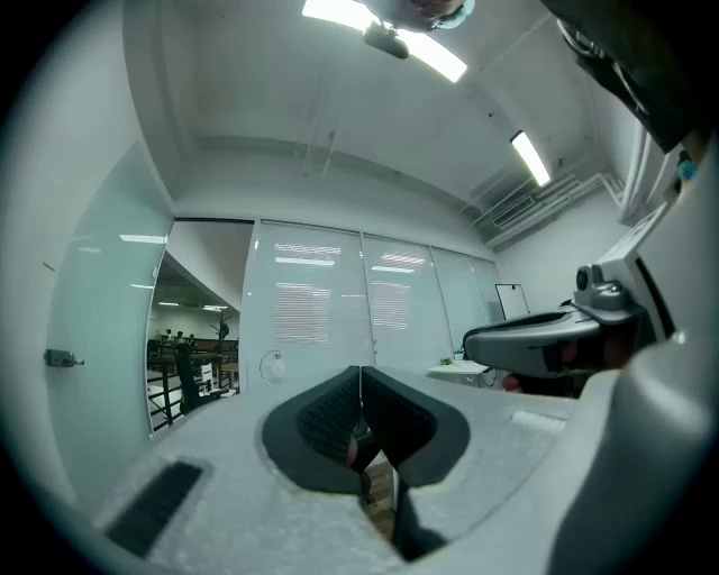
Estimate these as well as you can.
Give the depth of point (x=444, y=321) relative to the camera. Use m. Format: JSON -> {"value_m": 1.861}
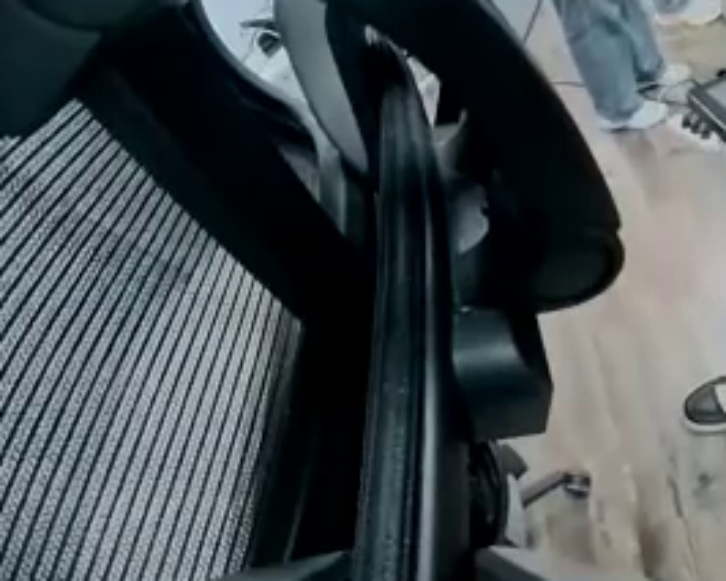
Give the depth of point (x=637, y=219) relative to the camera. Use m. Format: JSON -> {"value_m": 0.960}
